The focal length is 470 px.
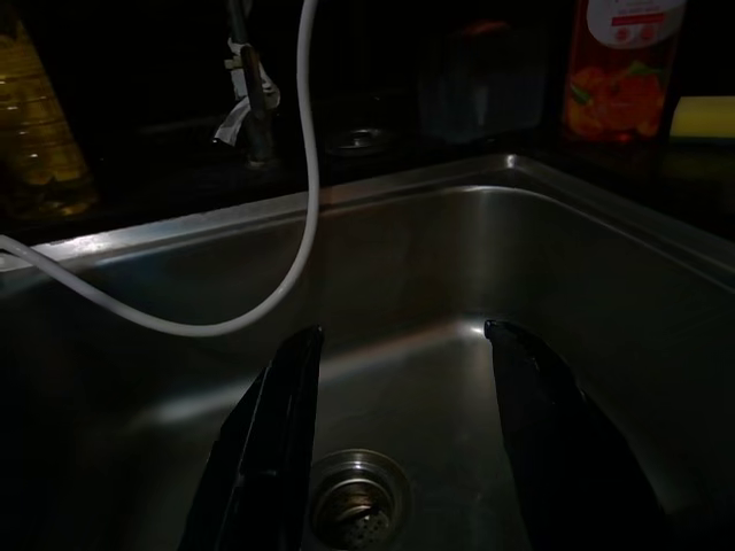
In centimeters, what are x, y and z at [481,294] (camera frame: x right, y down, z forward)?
(12.2, 2.8, 48.9)

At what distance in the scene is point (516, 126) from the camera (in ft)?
1.63

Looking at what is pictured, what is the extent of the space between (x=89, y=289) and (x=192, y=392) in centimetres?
14.0

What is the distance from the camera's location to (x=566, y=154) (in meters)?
0.43

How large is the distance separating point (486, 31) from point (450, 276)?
23.9 centimetres

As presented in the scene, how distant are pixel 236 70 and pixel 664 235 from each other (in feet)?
1.21

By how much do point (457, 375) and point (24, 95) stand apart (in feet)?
1.51

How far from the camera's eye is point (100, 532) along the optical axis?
0.37 meters

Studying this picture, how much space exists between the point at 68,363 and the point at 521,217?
1.376ft

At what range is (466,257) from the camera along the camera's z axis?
0.48 metres

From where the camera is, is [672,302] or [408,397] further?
[408,397]

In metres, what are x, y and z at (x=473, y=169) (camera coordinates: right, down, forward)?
(0.111, -0.101, 0.476)

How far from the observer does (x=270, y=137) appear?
42.6cm

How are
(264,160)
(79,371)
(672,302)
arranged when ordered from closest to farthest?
1. (672,302)
2. (79,371)
3. (264,160)

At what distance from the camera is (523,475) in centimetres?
8.1

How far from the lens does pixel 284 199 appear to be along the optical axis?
1.444ft

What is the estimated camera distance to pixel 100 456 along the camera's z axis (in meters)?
0.42

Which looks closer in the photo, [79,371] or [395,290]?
[79,371]

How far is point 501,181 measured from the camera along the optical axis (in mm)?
458

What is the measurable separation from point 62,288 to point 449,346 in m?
0.37

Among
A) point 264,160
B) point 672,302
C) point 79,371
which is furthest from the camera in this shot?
point 264,160

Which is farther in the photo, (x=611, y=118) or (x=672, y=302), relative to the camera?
(x=611, y=118)

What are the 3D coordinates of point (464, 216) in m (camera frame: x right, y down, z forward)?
(0.099, -0.052, 0.468)
